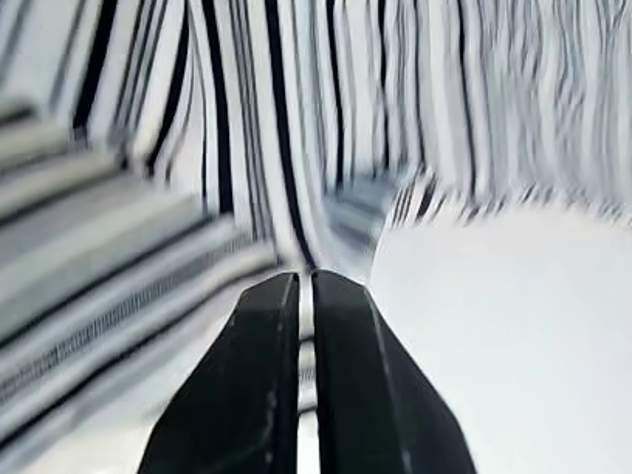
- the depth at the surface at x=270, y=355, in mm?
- 68 mm
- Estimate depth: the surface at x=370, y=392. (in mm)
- 61 mm
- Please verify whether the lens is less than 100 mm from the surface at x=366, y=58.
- no
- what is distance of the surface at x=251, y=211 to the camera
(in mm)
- 137 mm
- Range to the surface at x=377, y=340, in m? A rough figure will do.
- 0.07 m
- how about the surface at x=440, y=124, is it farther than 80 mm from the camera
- yes
